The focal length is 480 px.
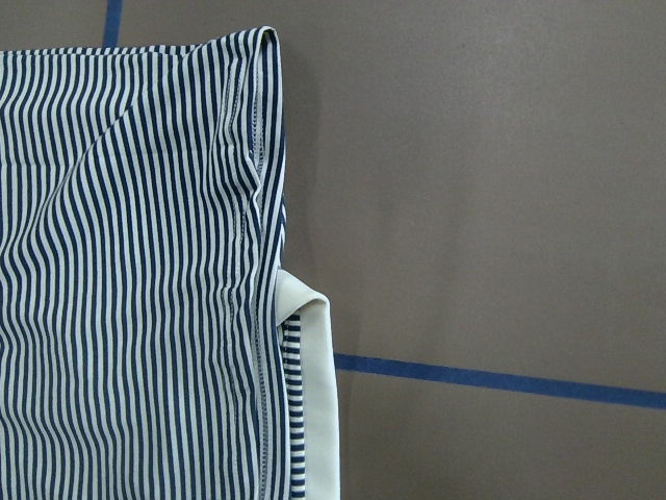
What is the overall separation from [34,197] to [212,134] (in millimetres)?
120

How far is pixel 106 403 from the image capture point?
0.945 ft

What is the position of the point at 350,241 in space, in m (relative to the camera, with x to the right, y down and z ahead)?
(0.010, -0.004, 0.295)

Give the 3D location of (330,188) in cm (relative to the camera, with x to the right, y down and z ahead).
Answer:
(-0.2, -3.7, 29.7)

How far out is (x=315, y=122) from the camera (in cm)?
30.1

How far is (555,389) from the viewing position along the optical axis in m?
0.29

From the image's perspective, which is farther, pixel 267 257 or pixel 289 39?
pixel 289 39

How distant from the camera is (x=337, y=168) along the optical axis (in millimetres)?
298

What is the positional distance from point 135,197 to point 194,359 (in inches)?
4.11

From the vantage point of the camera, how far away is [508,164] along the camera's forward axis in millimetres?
293

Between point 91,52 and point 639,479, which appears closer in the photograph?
point 639,479

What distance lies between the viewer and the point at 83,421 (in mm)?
290

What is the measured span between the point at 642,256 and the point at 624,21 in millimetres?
144

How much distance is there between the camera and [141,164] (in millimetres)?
291

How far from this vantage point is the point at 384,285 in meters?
0.29

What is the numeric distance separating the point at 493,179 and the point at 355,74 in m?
0.11

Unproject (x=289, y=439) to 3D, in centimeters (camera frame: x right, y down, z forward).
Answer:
(-2.5, 10.9, 27.5)

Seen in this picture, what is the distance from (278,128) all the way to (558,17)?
0.607ft

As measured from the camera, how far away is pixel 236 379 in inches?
11.01

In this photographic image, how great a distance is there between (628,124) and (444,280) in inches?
5.71
